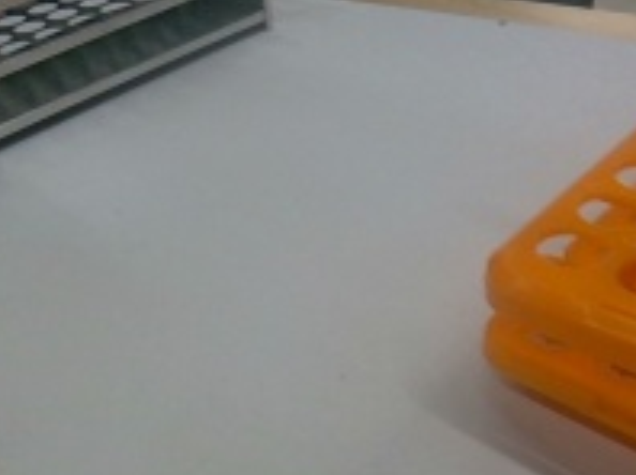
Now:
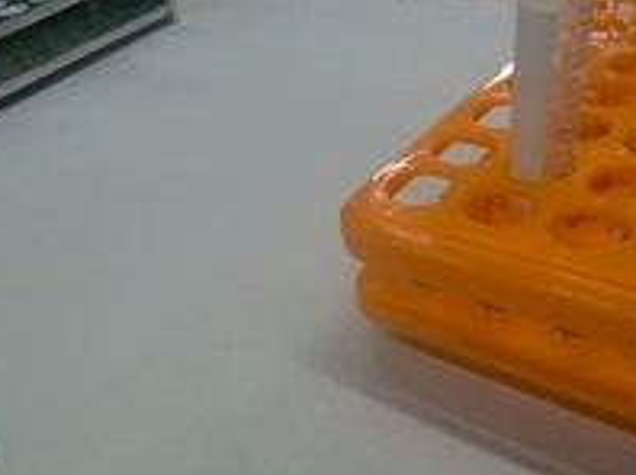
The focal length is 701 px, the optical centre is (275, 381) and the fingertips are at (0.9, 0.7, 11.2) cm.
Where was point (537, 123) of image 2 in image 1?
out of view
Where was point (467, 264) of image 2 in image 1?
[603, 326]
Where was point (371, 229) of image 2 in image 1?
[512, 280]
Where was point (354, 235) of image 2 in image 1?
[495, 285]
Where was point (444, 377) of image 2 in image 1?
[565, 433]
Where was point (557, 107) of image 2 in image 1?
out of view
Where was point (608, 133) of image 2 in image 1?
out of view
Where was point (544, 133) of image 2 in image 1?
out of view
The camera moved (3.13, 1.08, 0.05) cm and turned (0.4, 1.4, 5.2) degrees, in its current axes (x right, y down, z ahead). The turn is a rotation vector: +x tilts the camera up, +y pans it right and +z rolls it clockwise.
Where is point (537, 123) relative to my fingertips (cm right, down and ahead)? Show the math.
Same point in image 1: out of view, so can't triangulate
Estimated depth ≈ 16.8 cm
Right of the camera = (x - centre x) · depth / focal length = (537 - 275) · 16.8 / 701 = 6.3 cm
Down from the camera = (y - centre y) · depth / focal length = (123 - 381) · 16.8 / 701 = -6.2 cm
From the fingertips = (right, down, depth) - fingertips = (6.3, -6.2, 16.8) - (0.9, 0.7, 11.2) = (5.4, -6.9, 5.6) cm
Is that point where the fingertips would close? no
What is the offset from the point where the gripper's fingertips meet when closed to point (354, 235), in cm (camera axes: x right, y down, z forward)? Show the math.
Same point in image 1: (495, 285)
Lens distortion: small
Without the rotation = (495, 285) rotated by (-0.4, -1.4, -5.2) degrees = (467, 272)
Parallax in x = 467 - 354 = 113 px
Pixels from centre = 467 - 275 = 192 px
Depth = (focal length · move right - pixels from centre · move ahead) / parallax = (701 · 3.13 - 192 · 0.05) / 113 = (2194.13 - 9.6) / 113 = 2184.53 / 113 = 19.3 cm
Right of the camera = (x - centre x) · depth / focal length = (354 - 275) · 19.3 / 701 = 2.2 cm
Down from the camera = (y - centre y) · depth / focal length = (235 - 381) · 19.3 / 701 = -4.0 cm
From the fingertips = (right, down, depth) - fingertips = (2.2, -4.0, 19.3) - (0.9, 0.7, 11.2) = (1.3, -4.7, 8.1) cm
Is that point where the fingertips would close? no
